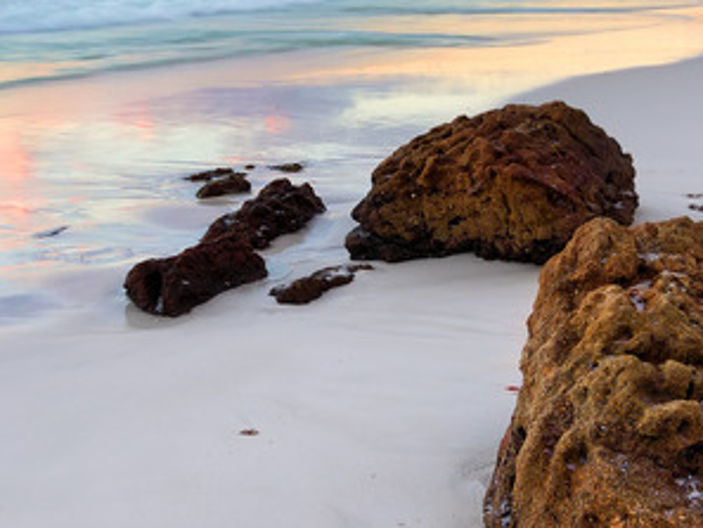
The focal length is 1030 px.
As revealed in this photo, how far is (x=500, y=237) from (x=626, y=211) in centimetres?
87

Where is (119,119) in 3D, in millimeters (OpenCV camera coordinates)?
(-2644, -1679, 11931)

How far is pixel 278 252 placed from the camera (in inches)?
241

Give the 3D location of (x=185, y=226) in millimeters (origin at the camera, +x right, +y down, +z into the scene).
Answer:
(-1088, -266, 6940)

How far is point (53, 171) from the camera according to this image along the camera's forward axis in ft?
29.2

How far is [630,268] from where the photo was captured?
333cm

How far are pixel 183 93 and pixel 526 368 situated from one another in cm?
1161

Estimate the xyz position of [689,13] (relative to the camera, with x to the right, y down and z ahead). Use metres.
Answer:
(9.73, -7.19, 28.45)

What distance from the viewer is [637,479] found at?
8.05 feet

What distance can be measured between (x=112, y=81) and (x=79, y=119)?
424cm

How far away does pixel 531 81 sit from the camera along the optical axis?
14.5 meters

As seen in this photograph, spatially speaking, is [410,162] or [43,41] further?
[43,41]

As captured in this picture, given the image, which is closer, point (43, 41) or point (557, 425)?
point (557, 425)

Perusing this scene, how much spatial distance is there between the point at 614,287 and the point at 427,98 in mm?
10249

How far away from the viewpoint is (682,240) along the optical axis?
3.47 m

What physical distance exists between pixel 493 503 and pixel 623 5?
33387 mm

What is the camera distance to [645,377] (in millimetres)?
2626

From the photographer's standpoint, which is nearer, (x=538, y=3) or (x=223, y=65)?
(x=223, y=65)

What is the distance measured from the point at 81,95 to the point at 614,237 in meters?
12.0

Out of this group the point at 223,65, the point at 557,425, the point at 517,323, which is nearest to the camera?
the point at 557,425

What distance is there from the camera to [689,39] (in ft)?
66.4

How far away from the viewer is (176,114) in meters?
12.2

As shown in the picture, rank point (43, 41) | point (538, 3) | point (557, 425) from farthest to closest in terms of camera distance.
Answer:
point (538, 3)
point (43, 41)
point (557, 425)
